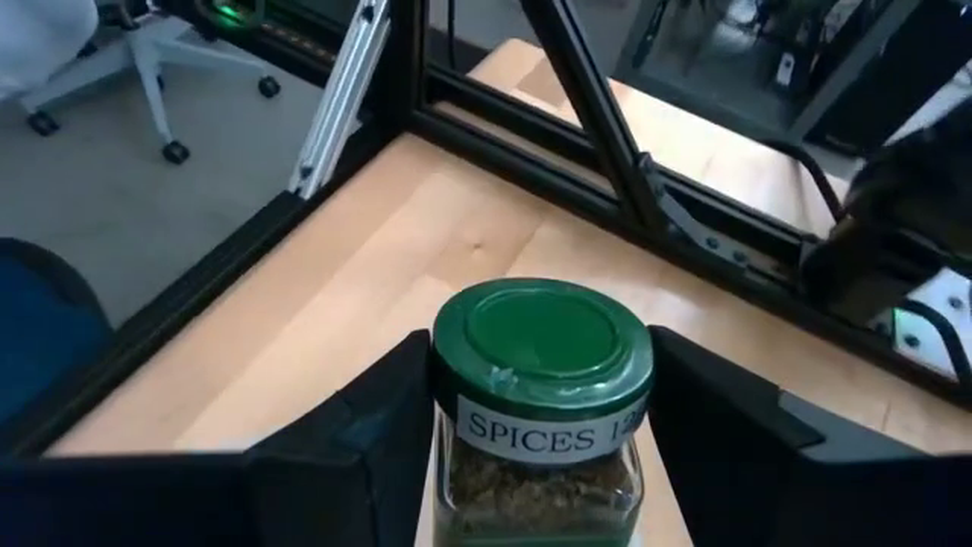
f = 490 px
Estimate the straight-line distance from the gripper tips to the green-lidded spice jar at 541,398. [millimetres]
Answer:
about 27 mm
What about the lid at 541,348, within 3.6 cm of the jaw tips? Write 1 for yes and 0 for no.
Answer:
1
